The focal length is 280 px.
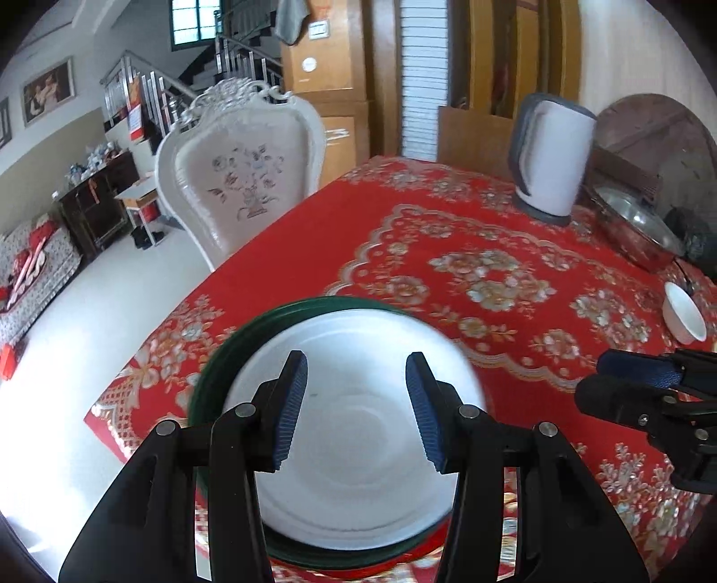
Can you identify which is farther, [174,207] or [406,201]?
[174,207]

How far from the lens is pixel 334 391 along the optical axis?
19.7 cm

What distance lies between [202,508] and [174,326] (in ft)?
0.69

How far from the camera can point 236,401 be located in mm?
150

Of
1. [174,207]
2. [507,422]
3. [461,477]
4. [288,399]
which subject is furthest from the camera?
[174,207]

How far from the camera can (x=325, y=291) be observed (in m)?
0.31

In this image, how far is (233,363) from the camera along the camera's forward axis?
165 mm

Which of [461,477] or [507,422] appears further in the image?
[507,422]

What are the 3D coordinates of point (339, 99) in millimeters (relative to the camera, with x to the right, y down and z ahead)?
(-64, -763, 895)

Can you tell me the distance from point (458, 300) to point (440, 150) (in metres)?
0.87

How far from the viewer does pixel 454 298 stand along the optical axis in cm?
29.6

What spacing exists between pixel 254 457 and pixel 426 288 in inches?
10.84

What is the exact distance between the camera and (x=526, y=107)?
305 millimetres

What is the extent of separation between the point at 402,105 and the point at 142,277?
1.96 meters

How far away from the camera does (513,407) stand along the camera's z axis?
0.20 metres

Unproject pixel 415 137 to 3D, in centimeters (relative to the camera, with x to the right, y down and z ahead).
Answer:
(24.5, -63.0, 97.6)

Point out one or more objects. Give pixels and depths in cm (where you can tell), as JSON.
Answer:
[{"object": "red floral tablecloth", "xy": [484, 251], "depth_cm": 35.7}, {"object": "wider dark green plate", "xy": [211, 386], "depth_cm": 14.8}, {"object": "white electric kettle", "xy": [551, 157], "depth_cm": 35.2}, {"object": "steel pan", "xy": [637, 233]}, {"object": "small white bowl", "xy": [684, 319]}, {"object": "white plate", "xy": [359, 431], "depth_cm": 18.2}]

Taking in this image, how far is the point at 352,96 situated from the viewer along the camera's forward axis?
2.841 feet
